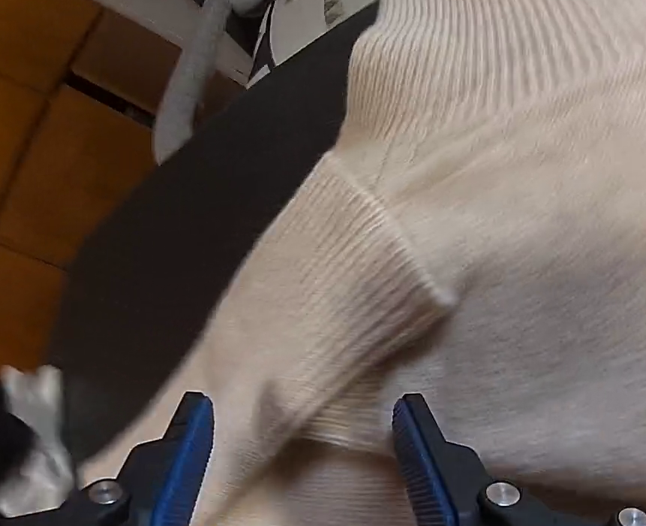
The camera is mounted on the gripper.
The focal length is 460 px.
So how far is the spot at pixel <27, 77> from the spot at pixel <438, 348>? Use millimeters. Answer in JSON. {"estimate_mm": 1205}
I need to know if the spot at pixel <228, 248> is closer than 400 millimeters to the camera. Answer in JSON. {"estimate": true}
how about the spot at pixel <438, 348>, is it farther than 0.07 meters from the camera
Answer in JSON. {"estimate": true}
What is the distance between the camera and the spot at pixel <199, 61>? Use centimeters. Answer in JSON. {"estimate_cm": 65.1}
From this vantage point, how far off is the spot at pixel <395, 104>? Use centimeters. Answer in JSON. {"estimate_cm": 17.9}
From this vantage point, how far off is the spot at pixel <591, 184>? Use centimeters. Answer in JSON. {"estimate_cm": 10.5}
